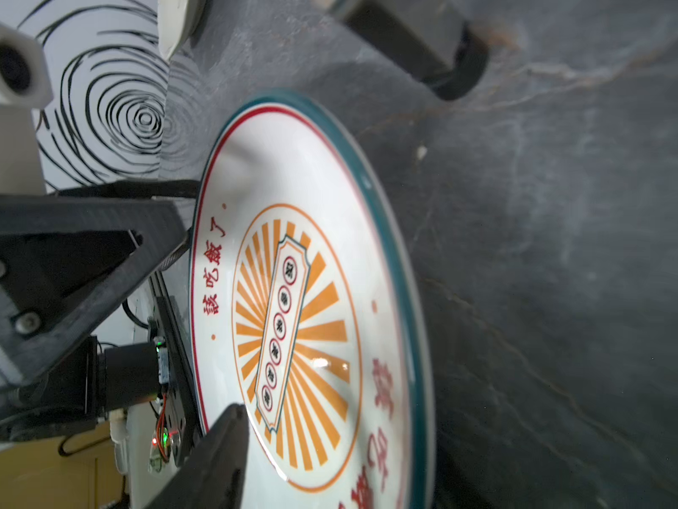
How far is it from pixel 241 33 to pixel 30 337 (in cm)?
21.6

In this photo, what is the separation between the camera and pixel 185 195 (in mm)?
190

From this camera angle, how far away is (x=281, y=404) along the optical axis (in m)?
0.134

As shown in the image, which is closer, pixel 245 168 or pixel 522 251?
pixel 522 251

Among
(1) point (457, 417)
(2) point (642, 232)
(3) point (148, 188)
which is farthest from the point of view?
(3) point (148, 188)

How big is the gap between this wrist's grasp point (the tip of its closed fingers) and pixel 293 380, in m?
0.035

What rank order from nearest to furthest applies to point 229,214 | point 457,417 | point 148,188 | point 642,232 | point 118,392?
point 642,232 → point 457,417 → point 229,214 → point 148,188 → point 118,392

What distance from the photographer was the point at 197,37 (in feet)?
0.951

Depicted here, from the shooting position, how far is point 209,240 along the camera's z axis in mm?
177

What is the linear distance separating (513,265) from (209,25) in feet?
1.065

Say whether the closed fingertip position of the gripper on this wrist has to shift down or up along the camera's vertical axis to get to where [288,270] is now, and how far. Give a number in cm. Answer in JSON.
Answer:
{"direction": "up", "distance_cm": 4.3}

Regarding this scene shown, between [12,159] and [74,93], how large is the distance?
405 mm

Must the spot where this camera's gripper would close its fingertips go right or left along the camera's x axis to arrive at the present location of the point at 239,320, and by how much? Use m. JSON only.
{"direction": "left", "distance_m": 0.052}

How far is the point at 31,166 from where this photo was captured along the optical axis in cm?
13.6

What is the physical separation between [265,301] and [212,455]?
8.3 cm

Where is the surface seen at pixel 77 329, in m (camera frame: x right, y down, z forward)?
(-0.101, 0.027, 0.101)

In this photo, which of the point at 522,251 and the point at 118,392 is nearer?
the point at 522,251

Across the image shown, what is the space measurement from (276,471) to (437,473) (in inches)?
4.04

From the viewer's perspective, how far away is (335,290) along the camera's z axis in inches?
4.05

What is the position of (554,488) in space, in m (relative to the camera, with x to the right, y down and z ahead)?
(0.048, 0.049, 0.069)

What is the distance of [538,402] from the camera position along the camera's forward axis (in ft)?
0.233

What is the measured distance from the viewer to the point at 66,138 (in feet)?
1.347

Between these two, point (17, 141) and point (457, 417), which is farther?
point (17, 141)

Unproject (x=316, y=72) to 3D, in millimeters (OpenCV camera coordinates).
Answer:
(-11, -82, 136)

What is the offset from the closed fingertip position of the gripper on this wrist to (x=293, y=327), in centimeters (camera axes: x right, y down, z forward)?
(-1.2, -1.9, 3.2)

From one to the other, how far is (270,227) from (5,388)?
0.116 metres

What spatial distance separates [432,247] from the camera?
9.1 cm
